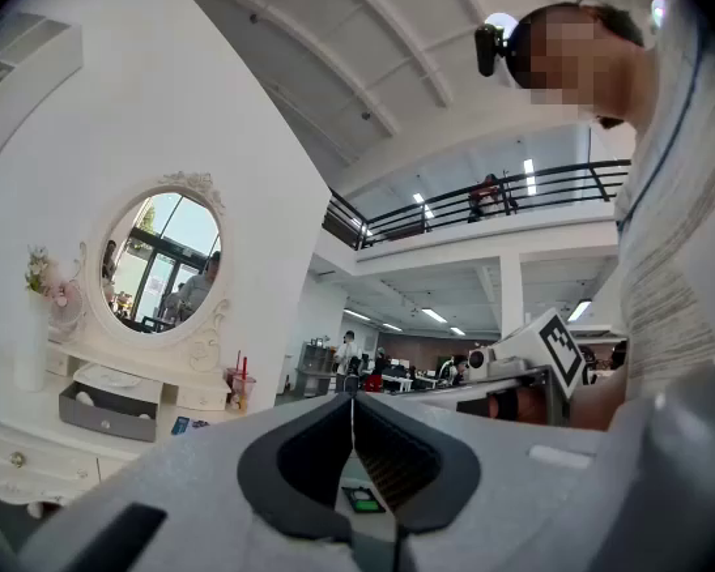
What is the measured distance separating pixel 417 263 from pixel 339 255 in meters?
1.328

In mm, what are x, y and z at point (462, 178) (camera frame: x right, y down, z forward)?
(2229, -2324, 3694)

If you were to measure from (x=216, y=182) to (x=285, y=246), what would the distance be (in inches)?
17.47

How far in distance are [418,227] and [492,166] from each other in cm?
231.1

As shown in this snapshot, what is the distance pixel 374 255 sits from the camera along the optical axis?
10.803 ft

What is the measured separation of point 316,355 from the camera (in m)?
3.994

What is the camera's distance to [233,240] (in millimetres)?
742

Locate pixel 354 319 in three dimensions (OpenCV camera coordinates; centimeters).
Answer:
(-6.0, 78.5, 458.9)

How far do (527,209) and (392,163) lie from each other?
2693 millimetres

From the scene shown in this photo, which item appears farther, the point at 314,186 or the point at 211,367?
the point at 314,186

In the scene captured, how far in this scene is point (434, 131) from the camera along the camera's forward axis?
3.329 metres

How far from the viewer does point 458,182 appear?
377.6 centimetres

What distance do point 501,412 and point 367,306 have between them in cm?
469.7

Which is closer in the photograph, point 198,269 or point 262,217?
point 198,269

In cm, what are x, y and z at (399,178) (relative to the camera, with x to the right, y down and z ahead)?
(88.7, -229.1, 388.5)

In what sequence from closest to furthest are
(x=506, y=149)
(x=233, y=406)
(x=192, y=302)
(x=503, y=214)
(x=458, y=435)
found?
1. (x=458, y=435)
2. (x=233, y=406)
3. (x=192, y=302)
4. (x=503, y=214)
5. (x=506, y=149)

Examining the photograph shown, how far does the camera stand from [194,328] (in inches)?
23.82

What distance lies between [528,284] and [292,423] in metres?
3.310

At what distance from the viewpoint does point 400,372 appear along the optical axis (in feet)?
16.283

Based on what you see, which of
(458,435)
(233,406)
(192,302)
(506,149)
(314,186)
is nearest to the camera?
(458,435)

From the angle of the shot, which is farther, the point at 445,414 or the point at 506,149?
the point at 506,149

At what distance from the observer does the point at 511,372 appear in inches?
4.90

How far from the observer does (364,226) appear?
156.86 inches
